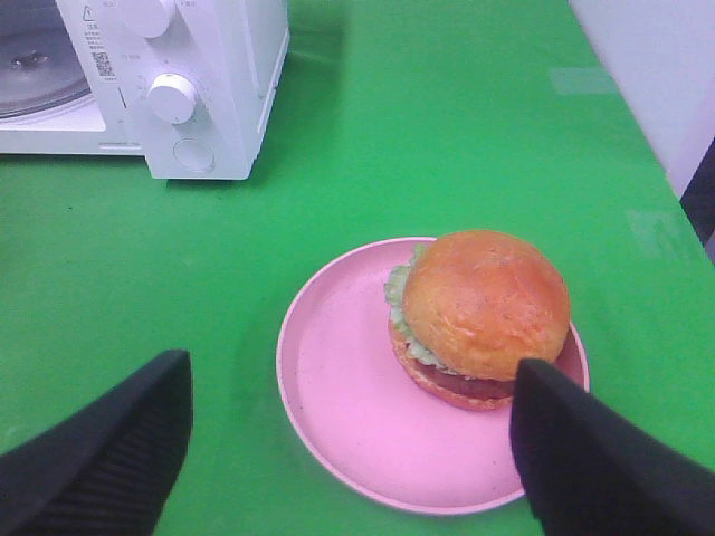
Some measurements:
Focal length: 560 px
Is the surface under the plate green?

Yes, it's green.

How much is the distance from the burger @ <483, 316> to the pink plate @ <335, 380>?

12.1 cm

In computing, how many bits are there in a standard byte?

A standard byte has eight bits.

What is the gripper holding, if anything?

The gripper isn't holding anything.

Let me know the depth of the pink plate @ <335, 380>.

38.5 cm

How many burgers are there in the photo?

One burger.

